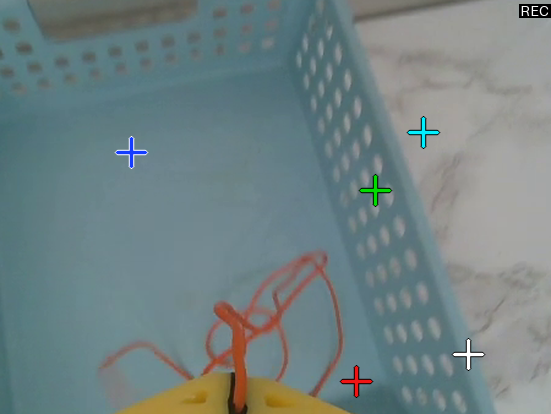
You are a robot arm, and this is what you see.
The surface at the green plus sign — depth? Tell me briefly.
About 23.2cm.
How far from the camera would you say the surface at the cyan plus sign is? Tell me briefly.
Maybe 31.2cm.
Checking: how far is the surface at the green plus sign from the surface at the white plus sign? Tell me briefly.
That's roughly 8.1cm.
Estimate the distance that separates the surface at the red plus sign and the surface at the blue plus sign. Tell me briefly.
Approximately 17.9cm.
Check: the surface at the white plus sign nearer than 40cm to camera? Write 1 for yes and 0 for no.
1
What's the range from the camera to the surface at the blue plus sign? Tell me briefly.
Somewhere near 27.9cm.
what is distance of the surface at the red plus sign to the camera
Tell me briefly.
25.7cm.
